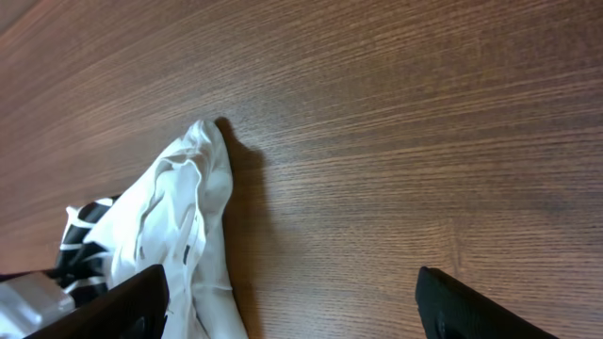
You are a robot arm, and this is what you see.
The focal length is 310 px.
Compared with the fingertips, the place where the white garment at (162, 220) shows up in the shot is higher.
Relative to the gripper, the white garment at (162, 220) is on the left.
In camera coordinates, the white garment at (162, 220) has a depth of 23.2 cm.
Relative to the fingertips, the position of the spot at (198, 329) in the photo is lower.
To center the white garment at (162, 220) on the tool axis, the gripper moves 10.5 cm left and 6.2 cm down.
